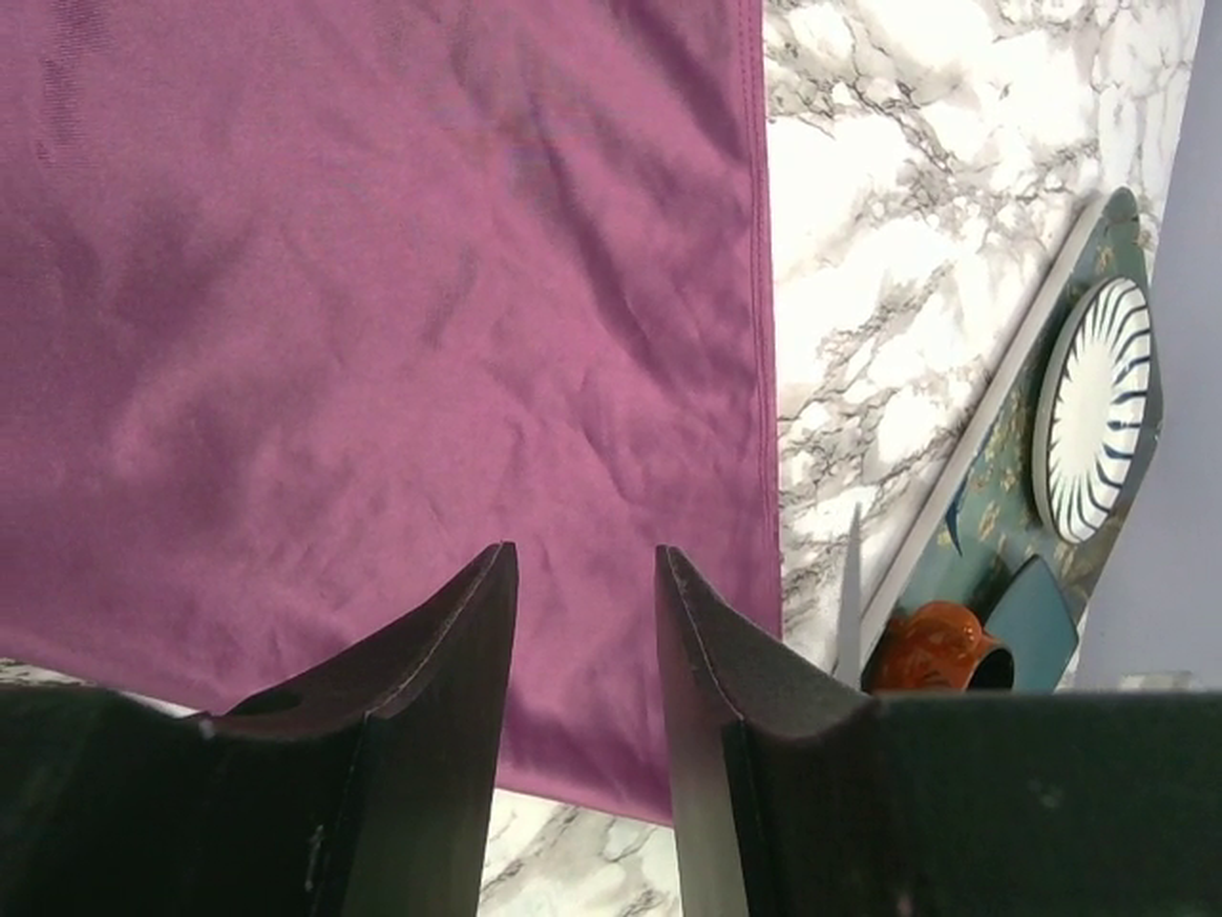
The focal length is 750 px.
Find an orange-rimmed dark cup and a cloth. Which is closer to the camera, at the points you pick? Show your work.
Orange-rimmed dark cup: at (940, 648), depth ≈ 40.9 cm
Cloth: at (384, 287), depth ≈ 21.9 cm
Comparison: 21.9 < 40.9
Answer: cloth
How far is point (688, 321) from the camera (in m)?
0.299
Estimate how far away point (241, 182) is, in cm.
19.0
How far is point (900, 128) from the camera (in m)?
0.367
